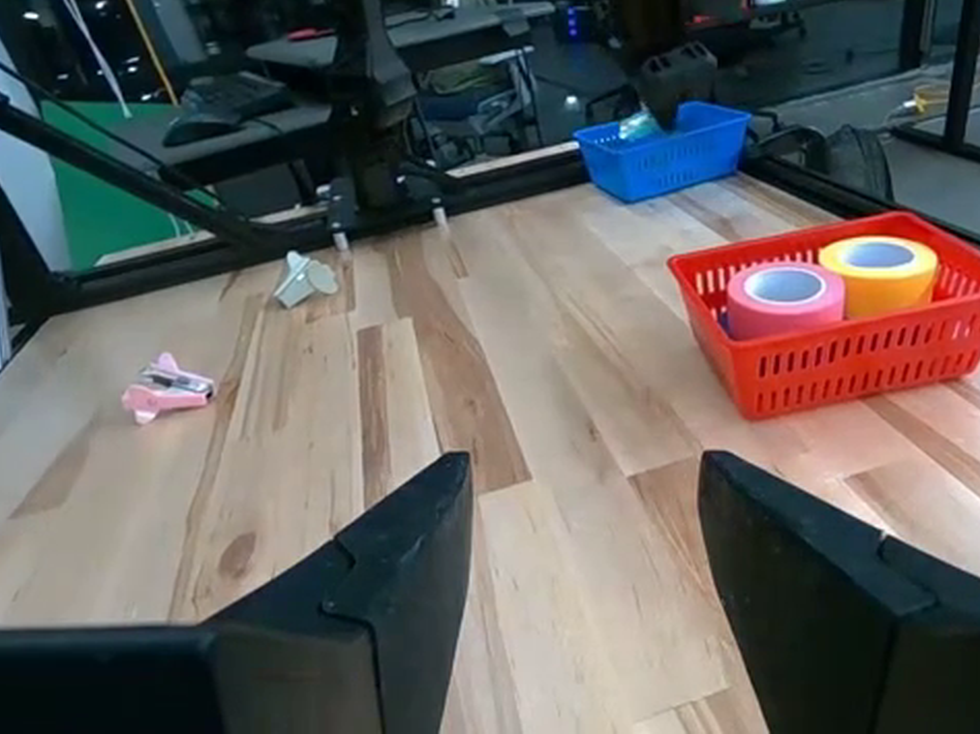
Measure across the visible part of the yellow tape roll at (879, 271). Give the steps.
Physical span ≈ 4.9 cm
Opposite edges: (844, 280), (937, 261)
Span in the image = √((937 − 844)² + (280 − 261)²) = 95 px
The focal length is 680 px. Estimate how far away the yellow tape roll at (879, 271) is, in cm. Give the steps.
Distance from the camera = focal length × physical span / span in the image = 680 × 4.9 / 95 = 35.1 cm
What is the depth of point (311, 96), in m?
1.15
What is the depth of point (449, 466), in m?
0.10
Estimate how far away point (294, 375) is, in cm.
48.9
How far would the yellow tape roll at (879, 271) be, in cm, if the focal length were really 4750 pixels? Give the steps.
Distance from the camera = focal length × physical span / span in the image = 4750 × 4.9 / 95 = 245.0 cm
